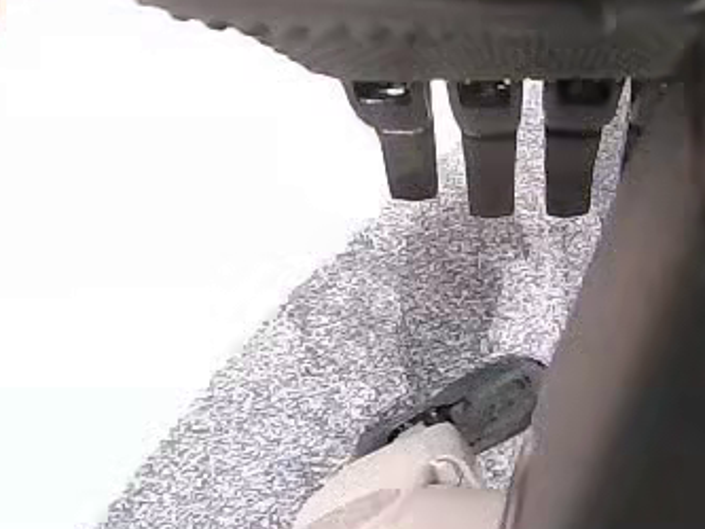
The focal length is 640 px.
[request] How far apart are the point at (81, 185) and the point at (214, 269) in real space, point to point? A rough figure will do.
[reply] 0.14 m
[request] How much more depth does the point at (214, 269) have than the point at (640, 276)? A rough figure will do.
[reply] 0.56 m
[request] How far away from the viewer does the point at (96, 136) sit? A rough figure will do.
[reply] 0.65 m
